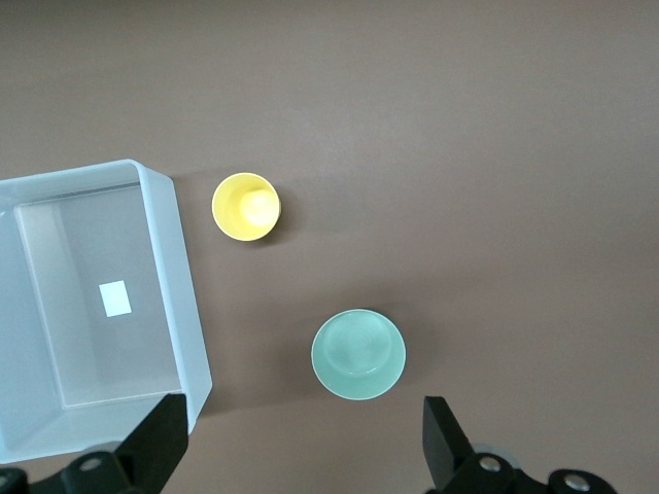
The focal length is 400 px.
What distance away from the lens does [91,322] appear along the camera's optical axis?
547 mm

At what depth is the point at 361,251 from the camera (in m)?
0.532

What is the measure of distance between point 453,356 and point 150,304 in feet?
1.379

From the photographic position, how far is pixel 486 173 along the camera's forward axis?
51.5 cm

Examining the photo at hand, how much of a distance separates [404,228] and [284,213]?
0.159 m

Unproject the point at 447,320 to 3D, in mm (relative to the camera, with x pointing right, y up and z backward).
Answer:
(155, -94, -540)

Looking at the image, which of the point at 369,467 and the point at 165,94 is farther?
the point at 369,467

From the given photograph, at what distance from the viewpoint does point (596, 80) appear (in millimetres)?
499

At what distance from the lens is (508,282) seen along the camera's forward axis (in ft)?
1.742

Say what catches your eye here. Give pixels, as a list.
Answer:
- empty clear bin (185, 308)

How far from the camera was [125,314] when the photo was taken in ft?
1.789

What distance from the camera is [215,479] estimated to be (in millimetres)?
573

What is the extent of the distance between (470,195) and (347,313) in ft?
0.734

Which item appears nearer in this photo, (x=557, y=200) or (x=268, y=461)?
(x=557, y=200)

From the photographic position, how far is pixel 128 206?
0.530 metres

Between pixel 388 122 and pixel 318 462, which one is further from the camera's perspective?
pixel 318 462

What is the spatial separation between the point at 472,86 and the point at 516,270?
9.63 inches

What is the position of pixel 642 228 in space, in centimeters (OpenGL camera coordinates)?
(40.6, 3.0, -51.9)
